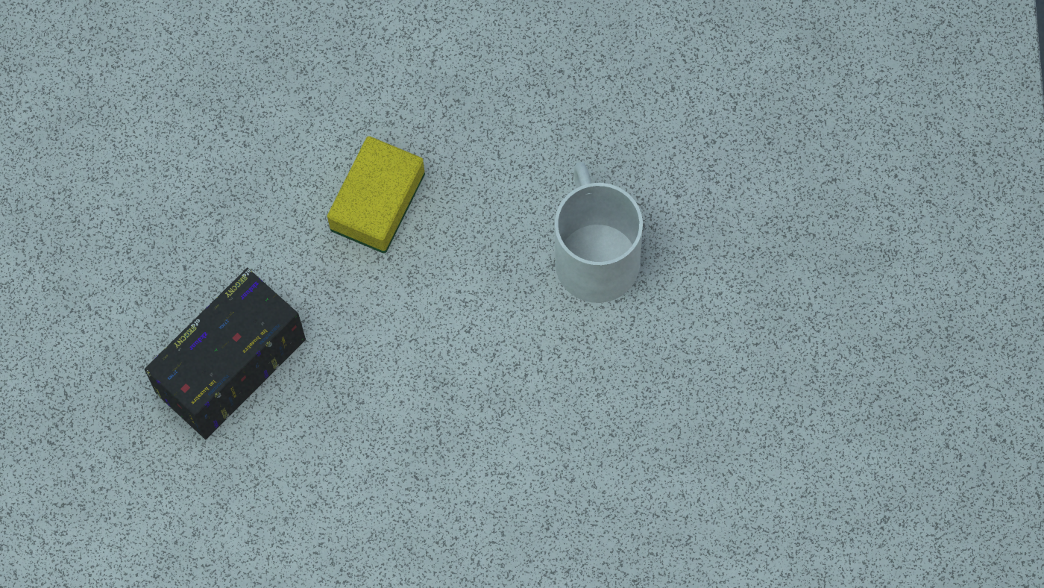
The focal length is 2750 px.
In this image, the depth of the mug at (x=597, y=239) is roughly 2.52 m.
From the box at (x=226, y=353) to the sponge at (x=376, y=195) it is 0.21 m.
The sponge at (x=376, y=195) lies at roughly 2.51 m from the camera.
